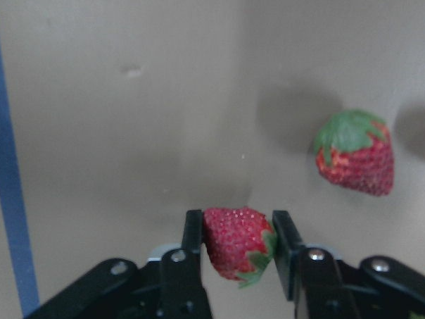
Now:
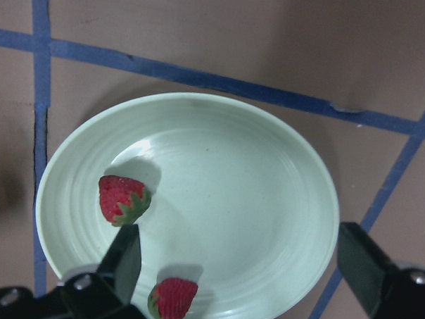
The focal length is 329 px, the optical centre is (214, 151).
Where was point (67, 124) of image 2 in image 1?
out of view
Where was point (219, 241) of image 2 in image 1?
out of view
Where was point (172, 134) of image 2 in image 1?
out of view
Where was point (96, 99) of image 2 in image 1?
out of view
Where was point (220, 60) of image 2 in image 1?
out of view
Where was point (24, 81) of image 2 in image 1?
out of view
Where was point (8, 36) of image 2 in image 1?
out of view
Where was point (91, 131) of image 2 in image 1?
out of view
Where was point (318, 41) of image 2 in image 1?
out of view
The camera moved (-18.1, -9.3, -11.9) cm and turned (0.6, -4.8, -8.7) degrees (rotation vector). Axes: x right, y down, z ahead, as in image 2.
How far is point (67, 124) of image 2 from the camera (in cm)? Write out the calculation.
Match in image 1: out of view, so can't triangulate
Depth ≈ 21.0 cm
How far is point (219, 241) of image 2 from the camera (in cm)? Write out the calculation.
Match in image 1: out of view, so can't triangulate
Depth ≈ 24.5 cm
